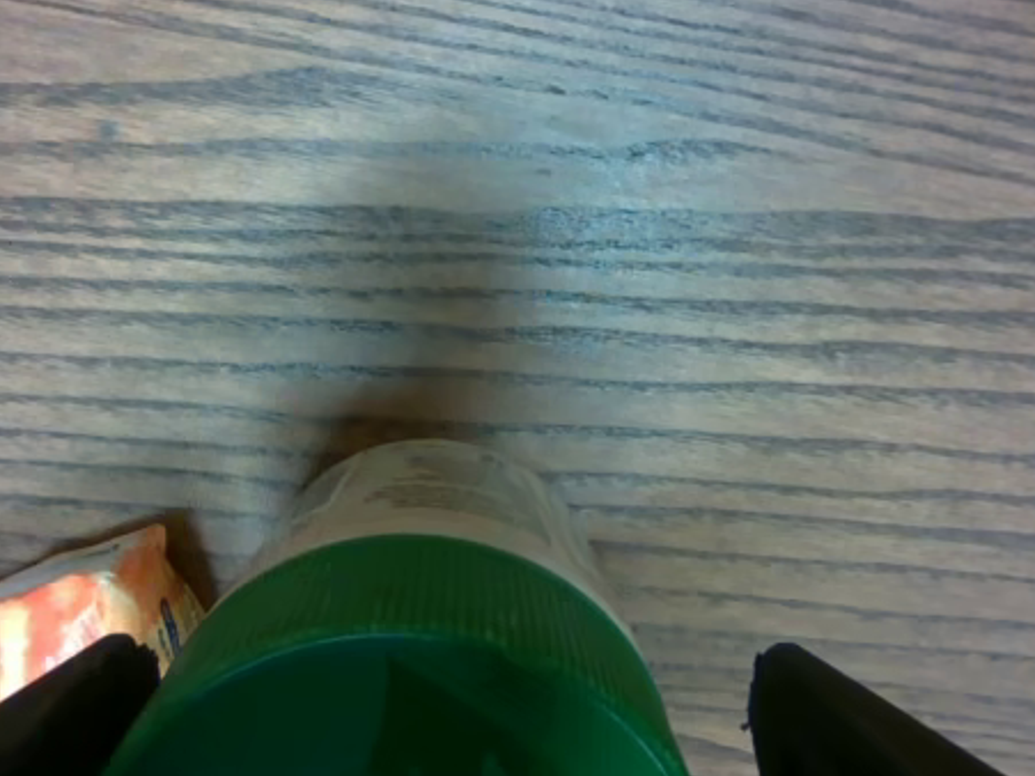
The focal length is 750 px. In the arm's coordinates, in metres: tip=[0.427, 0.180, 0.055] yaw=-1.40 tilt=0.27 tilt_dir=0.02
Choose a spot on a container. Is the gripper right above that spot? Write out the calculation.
Container: pixel (409, 683)
Spot straight below the gripper: (469, 679)
Gap right in the picture ≈ -0.007 m
Gap up in the picture ≈ 0.014 m
Picture right, in the arm's axes = (cos(yaw), sin(yaw)) = (cos(-1.40), sin(-1.40)) = (0.170, -0.985)
Picture up, in the arm's axes = (-sin(yaw), cos(yaw)) = (0.985, 0.170)
Move = gap right × picture right + gap up × picture up = -0.007 × (0.170, -0.985) + 0.014 × (0.985, 0.170) = (0.013, 0.009) m
Goal = tip + move = (0.427, 0.180) + (0.013, 0.009) = (0.440, 0.189) m
Distance to move = √(0.013² + 0.009²) = 0.016 m
Lined up (within 0.02 m)? 0.016 < 0.02, so yes
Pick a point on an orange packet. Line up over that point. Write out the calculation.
Orange packet: pixel (5, 630)
Spot straight below the gripper: (469, 679)
Gap right in the picture ≈ -0.080 m
Gap up in the picture ≈ -0.010 m, ignoring height (the point only appears above the landing spot because of the viewpoint)
Picture right, in the arm's axes = (cos(yaw), sin(yaw)) = (cos(-1.40), sin(-1.40)) = (0.170, -0.985)
Picture up, in the arm's axes = (-sin(yaw), cos(yaw)) = (0.985, 0.170)
Move = gap right × picture right + gap up × picture up = -0.080 × (0.170, -0.985) + (-0.010) × (0.985, 0.170) = (-0.023, 0.077) m
Goal = tip + move = (0.427, 0.180) + (-0.023, 0.077) = (0.404, 0.257) m
Distance to move = √((-0.023)² + 0.077²) = 0.080 m
Already lined up (within 0.02 m)? 0.080 ≥ 0.02, so no
